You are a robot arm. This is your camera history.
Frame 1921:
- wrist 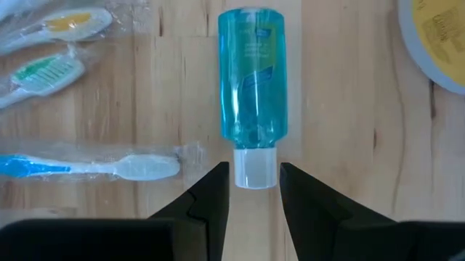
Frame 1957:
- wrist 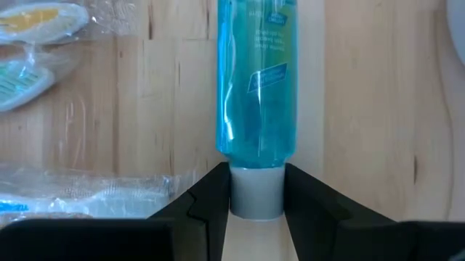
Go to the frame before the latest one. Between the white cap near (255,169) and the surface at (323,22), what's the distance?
Roughly 9.5 cm.
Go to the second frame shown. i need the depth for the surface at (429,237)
Roughly 3.5 cm.
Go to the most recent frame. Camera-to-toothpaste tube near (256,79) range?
Roughly 8.5 cm.
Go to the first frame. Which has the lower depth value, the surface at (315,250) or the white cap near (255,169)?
The surface at (315,250).
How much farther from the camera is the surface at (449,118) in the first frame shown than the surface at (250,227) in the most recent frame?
3.9 cm.
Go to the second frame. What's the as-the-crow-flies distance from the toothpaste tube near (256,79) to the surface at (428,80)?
Roughly 7.9 cm.
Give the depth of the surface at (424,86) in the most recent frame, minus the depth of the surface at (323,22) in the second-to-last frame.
-3.6 cm.
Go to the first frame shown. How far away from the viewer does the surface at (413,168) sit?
Roughly 14.1 cm.
